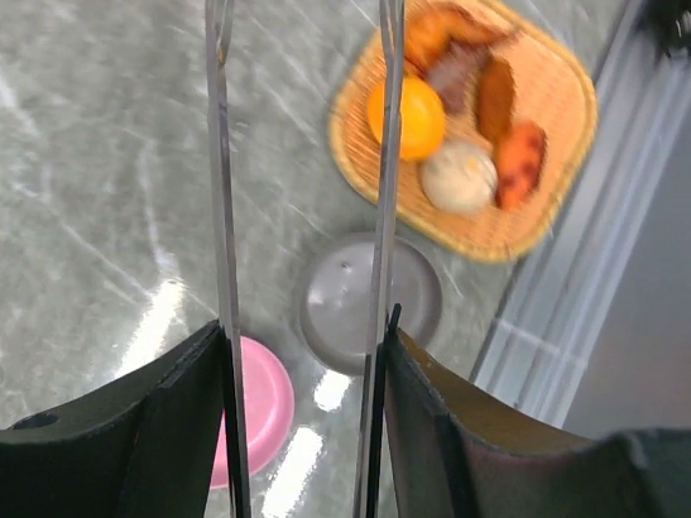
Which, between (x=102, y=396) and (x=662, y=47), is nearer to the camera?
(x=102, y=396)

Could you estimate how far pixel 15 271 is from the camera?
346mm

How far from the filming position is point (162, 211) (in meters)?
0.371

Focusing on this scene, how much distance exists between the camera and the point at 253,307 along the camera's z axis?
379mm

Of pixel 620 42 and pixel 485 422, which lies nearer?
pixel 485 422

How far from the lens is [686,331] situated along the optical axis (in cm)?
45.1

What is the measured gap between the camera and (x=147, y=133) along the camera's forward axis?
14.69 inches

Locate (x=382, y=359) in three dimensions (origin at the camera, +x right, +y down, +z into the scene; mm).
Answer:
(10, 28, 139)

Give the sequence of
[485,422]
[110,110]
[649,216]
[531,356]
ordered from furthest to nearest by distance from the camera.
[649,216] > [531,356] > [110,110] > [485,422]

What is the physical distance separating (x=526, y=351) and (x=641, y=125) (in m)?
0.234

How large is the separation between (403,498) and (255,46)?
374 millimetres

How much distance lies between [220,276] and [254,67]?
0.168 m

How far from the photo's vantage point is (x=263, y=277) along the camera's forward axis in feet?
1.255

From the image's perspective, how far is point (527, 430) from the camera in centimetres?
7.4

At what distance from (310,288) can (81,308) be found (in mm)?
171

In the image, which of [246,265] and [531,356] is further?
[531,356]

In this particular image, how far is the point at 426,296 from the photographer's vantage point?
1.317 ft

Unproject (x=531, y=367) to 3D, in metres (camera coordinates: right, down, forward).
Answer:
(0.157, 0.092, 0.422)

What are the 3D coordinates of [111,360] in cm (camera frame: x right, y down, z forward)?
(-17.3, 7.5, 35.5)

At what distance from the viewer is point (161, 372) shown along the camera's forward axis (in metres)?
0.100

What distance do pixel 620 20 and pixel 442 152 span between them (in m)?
0.239

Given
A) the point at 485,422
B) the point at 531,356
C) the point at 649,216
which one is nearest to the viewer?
the point at 485,422

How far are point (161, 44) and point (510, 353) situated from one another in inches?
14.80
